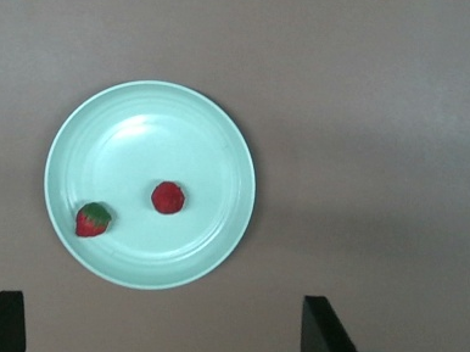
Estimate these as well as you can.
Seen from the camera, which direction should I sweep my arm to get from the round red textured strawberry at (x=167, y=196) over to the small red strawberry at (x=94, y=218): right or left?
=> left
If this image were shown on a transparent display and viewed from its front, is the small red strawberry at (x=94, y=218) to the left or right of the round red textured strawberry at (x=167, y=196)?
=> left
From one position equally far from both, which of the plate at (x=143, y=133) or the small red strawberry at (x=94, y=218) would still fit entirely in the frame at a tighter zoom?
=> the small red strawberry
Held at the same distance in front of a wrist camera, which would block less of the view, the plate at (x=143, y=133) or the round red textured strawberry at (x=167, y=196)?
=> the round red textured strawberry
